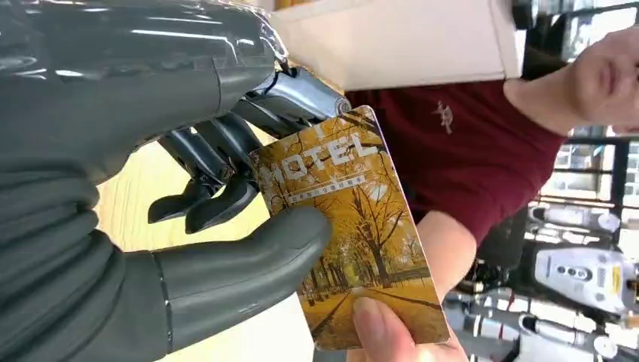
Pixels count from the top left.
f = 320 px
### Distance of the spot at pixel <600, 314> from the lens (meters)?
About 1.381 m from the camera.

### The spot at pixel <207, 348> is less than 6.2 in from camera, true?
No.

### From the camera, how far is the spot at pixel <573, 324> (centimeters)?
Looks like 143.3 cm.

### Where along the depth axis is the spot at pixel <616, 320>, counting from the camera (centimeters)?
About 135.9 cm.

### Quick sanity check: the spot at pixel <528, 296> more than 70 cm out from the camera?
Yes.

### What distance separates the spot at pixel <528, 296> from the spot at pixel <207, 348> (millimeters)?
The distance is about 1704 mm.

